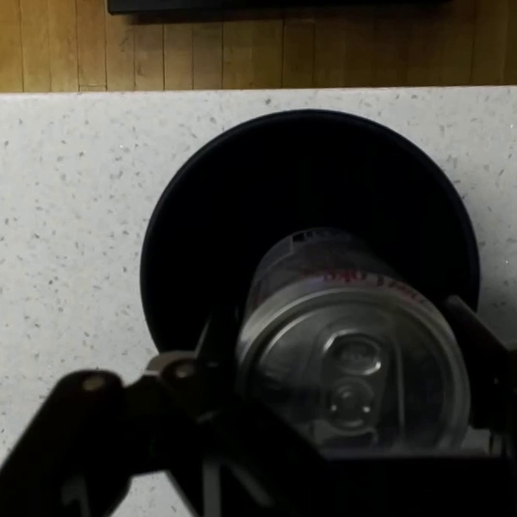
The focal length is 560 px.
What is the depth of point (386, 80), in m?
1.06
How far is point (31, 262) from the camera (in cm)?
27.8
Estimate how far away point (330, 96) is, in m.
0.26
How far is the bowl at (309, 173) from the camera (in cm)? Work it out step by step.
Real size ≈ 11.9 cm
Opposite edges: (143, 243), (460, 198)
Size in the image = √((460 − 143)² + (243 − 198)²) = 320 px
Depth = focal length × real size ÷ size in the image = 560 × 11.9 ÷ 320 = 20.8 cm
